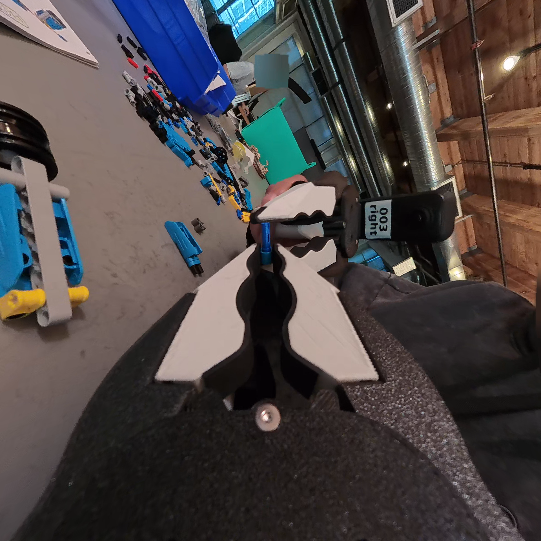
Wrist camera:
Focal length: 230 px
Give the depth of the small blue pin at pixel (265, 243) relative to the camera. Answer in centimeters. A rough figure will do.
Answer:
Somewhere near 14 centimeters.
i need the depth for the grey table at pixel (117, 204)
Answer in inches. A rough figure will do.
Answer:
About 7 inches.
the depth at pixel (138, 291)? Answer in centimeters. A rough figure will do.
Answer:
It's roughly 15 centimeters from the lens.
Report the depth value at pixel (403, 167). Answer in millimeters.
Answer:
Maybe 4615 millimeters.
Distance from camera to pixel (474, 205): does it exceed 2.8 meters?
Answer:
yes
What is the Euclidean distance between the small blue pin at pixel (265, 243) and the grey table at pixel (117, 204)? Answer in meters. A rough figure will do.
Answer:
0.12 meters or so.
